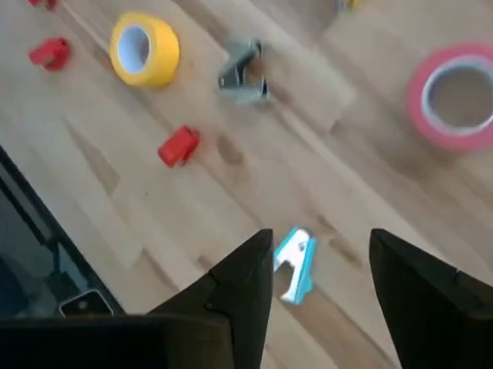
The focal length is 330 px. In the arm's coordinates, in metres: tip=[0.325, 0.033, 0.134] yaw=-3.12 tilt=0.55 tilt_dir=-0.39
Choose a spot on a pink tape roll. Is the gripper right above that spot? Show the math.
Pink tape roll: at (465, 92)
Going straight down, the gripper lands at: (410, 184)
Offset right in the image ≈ 0.030 m
Offset up in the image ≈ 0.061 m
Image right, in the arm's axes = (cos(yaw), sin(yaw)) = (cos(-3.12), sin(-3.12)) = (-1.000, -0.022)
Image up, in the arm's axes = (-sin(yaw), cos(yaw)) = (0.022, -1.000)
Move = offset right × image right + offset up × image up = 0.030 × (-1.000, -0.022) + 0.061 × (0.022, -1.000) = (-0.029, -0.062) m
Target = tip + move = (0.325, 0.033) + (-0.029, -0.062) = (0.296, -0.029) m
Length of the move = √((-0.029)² + (-0.062)²) = 0.068 m
Lined up (within 0.02 m)? 0.068 ≥ 0.02, so no
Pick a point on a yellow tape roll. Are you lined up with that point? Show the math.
Yellow tape roll: at (146, 48)
Going straight down, the gripper lands at: (410, 184)
Offset right in the image ≈ -0.241 m
Offset up in the image ≈ 0.115 m
Image right, in the arm's axes = (cos(yaw), sin(yaw)) = (cos(-3.12), sin(-3.12)) = (-1.000, -0.022)
Image up, in the arm's axes = (-sin(yaw), cos(yaw)) = (0.022, -1.000)
Move = offset right × image right + offset up × image up = -0.241 × (-1.000, -0.022) + 0.115 × (0.022, -1.000) = (0.244, -0.110) m
Target = tip + move = (0.325, 0.033) + (0.244, -0.110) = (0.569, -0.077) m
Length of the move = √(0.244² + (-0.110)²) = 0.268 m
Lined up (within 0.02 m)? 0.268 ≥ 0.02, so no
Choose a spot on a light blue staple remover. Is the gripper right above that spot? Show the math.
Light blue staple remover: at (294, 263)
Going straight down, the gripper lands at: (410, 184)
Offset right in the image ≈ -0.090 m
Offset up in the image ≈ -0.074 m
Image right, in the arm's axes = (cos(yaw), sin(yaw)) = (cos(-3.12), sin(-3.12)) = (-1.000, -0.022)
Image up, in the arm's axes = (-sin(yaw), cos(yaw)) = (0.022, -1.000)
Move = offset right × image right + offset up × image up = -0.090 × (-1.000, -0.022) + (-0.074) × (0.022, -1.000) = (0.088, 0.076) m
Target = tip + move = (0.325, 0.033) + (0.088, 0.076) = (0.413, 0.109) m
Length of the move = √(0.088² + 0.076²) = 0.116 m
Lined up (within 0.02 m)? 0.116 ≥ 0.02, so no
